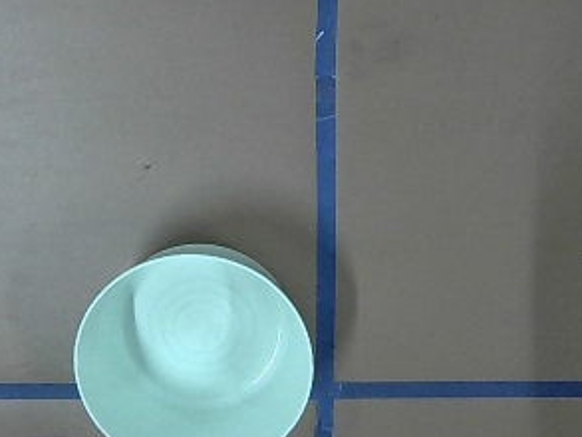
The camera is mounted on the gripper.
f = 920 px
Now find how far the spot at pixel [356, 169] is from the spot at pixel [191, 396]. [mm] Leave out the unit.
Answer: 152
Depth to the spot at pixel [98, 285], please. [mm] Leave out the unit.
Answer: 493
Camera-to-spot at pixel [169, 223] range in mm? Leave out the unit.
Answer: 482
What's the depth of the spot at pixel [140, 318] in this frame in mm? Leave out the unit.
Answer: 494
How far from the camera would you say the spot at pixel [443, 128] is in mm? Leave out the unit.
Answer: 465
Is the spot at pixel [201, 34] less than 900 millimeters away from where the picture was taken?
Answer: Yes.
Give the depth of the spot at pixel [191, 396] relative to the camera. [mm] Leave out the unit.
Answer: 507
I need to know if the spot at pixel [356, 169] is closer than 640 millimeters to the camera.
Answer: Yes.
